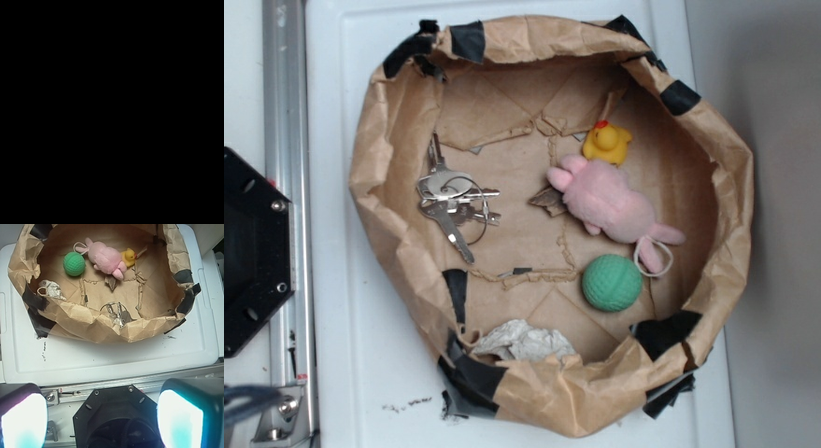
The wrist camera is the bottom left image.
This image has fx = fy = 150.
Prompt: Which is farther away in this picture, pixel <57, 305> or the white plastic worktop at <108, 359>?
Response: the white plastic worktop at <108, 359>

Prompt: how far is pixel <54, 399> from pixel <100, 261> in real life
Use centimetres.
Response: 25.7 cm

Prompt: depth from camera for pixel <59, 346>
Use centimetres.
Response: 28.3 cm

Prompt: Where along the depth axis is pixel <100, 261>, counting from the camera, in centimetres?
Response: 26.5 cm

